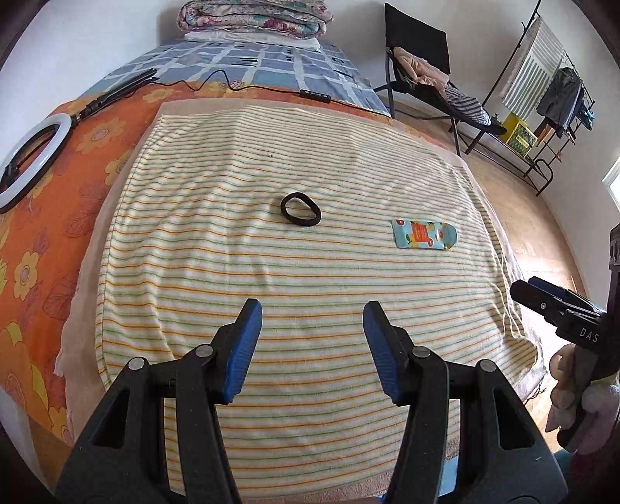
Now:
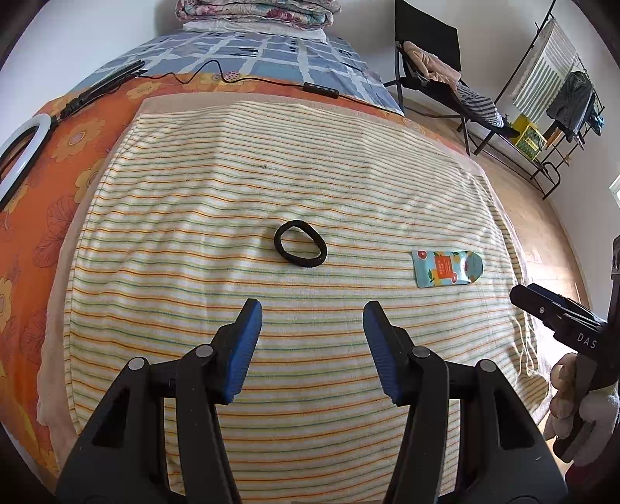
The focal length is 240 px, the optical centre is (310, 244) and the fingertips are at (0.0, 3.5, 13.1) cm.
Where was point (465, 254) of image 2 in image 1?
[440, 225]
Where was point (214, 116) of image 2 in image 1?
[227, 117]
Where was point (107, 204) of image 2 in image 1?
[141, 183]
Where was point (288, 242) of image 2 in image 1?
[291, 209]
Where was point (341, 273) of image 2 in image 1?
[333, 232]
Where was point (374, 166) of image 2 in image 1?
[360, 156]
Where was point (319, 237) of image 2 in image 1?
[315, 205]
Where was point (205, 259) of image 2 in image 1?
[227, 220]
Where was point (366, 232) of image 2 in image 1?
[352, 204]
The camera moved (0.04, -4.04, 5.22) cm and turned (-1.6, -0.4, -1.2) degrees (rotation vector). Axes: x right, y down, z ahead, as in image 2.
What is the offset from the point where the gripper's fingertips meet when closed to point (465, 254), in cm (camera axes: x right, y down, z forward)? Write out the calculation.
In image 1: (440, 225)
Lens distortion: too large to triangulate
Depth ≈ 22.5 cm
Right of the camera ≈ 17.2 cm
Down from the camera ≈ 1.2 cm
Offset = (right, down, depth) − fingertips = (17.2, 1.2, 22.5) − (0.0, 3.5, 13.1) = (17.2, -2.3, 9.4) cm
Between the fingers? no
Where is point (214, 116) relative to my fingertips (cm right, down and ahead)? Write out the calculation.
In image 1: (227, 117)
Lens distortion: too large to triangulate
Depth ≈ 23.4 cm
Right of the camera ≈ -11.2 cm
Down from the camera ≈ -14.9 cm
Offset = (right, down, depth) − fingertips = (-11.2, -14.9, 23.4) − (0.0, 3.5, 13.1) = (-11.2, -18.4, 10.3) cm
Between the fingers? no
